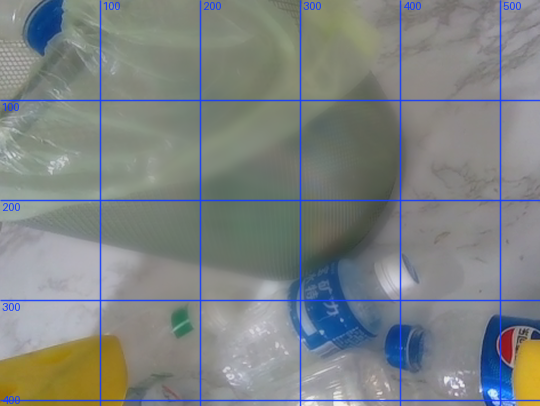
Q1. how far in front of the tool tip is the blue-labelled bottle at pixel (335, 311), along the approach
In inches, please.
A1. 6.9 in

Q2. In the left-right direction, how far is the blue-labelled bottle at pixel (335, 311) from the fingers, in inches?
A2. right: 0.4 in

